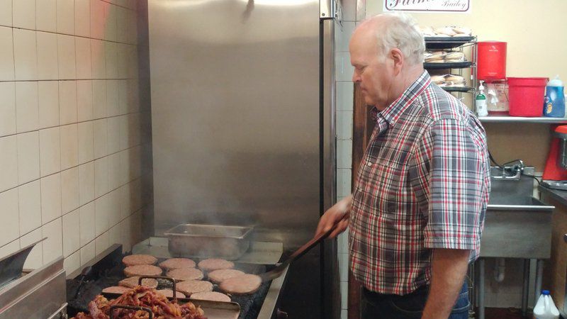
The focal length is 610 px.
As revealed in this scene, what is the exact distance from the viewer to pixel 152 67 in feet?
9.76

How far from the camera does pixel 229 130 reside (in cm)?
296

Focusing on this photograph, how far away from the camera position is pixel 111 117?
2.74m

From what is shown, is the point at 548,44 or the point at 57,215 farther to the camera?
the point at 548,44

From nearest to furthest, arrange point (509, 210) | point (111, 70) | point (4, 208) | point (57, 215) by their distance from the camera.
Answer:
point (4, 208) < point (57, 215) < point (111, 70) < point (509, 210)

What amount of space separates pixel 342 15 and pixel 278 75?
1.17 meters

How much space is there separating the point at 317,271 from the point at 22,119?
161 centimetres

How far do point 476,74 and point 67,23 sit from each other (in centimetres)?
295

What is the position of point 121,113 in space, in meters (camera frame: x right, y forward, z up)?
(-0.76, 2.85, 0.22)

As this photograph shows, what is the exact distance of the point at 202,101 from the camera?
296cm

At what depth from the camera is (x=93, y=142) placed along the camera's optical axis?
2.56 m

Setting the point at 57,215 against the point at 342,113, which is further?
the point at 342,113

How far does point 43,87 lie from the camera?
2143 millimetres

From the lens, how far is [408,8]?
416 cm

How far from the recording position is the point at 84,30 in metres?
2.46

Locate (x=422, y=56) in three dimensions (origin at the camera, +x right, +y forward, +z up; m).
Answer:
(0.46, 2.02, 0.34)

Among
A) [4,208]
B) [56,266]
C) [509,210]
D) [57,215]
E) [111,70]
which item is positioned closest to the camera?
[56,266]

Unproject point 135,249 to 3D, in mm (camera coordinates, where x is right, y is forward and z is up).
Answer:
(-717, 2938, -438)

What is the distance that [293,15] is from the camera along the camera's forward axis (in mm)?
2855

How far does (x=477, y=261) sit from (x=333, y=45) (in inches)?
80.4

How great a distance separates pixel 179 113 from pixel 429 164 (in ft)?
5.07

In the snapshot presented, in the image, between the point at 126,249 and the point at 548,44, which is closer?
the point at 126,249

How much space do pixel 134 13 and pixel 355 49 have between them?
55.2 inches
